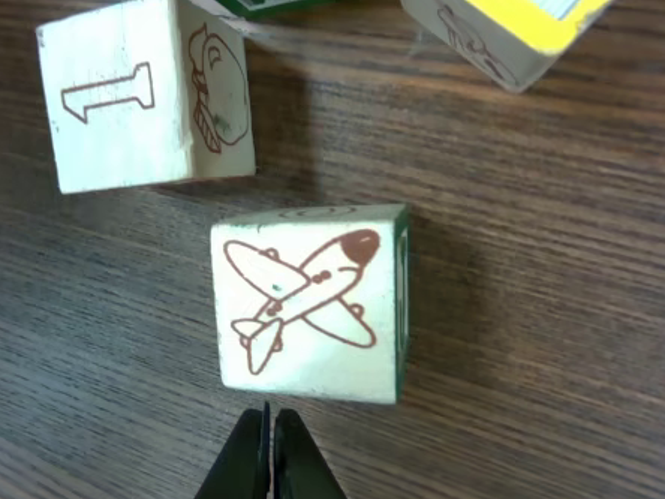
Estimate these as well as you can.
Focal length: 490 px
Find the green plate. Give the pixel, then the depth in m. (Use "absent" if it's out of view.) absent
Which of pixel (0, 295) and pixel (664, 44) is at the greater distance from the camera? pixel (0, 295)
please estimate depth for the aeroplane cube
(Unit: m) Digits only. (Use "absent" if it's out of view.) 0.077
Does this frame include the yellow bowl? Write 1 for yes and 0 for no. 0
